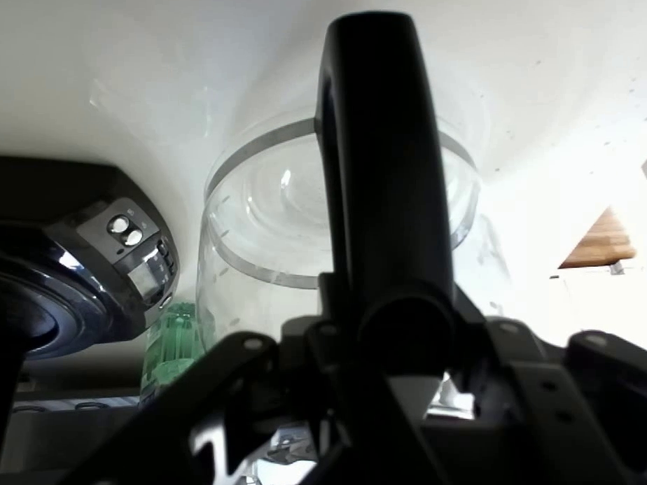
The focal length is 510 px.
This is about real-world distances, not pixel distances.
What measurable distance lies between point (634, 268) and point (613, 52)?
2314mm

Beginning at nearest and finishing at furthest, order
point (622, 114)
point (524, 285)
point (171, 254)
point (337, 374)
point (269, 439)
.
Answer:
point (337, 374), point (269, 439), point (622, 114), point (171, 254), point (524, 285)

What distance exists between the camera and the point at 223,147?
10.55 inches

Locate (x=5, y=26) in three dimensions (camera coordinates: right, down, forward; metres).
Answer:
(-0.128, -0.087, 0.201)

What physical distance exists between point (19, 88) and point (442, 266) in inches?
8.12

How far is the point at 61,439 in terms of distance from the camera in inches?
19.10

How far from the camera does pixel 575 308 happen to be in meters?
2.22

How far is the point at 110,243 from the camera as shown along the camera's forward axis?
0.908ft

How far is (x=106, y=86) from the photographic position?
229 mm

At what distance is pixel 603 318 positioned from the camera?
221.3 cm

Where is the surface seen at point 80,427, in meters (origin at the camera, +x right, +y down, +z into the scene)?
(-0.239, 0.182, 0.492)

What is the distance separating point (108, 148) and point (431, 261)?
0.643 ft

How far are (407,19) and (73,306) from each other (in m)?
0.25

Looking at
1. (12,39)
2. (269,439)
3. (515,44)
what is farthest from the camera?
(515,44)

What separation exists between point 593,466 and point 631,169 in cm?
28.6

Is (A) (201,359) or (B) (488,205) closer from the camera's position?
(A) (201,359)

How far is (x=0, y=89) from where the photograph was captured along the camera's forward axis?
226 mm

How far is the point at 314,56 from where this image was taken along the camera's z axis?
226mm

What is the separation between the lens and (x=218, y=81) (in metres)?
0.23

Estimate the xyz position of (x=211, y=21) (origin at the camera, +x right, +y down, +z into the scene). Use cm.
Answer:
(-4.6, -9.0, 20.7)

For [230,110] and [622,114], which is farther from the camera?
[622,114]

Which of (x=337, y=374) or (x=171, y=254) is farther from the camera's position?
(x=171, y=254)

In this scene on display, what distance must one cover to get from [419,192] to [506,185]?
0.19 meters
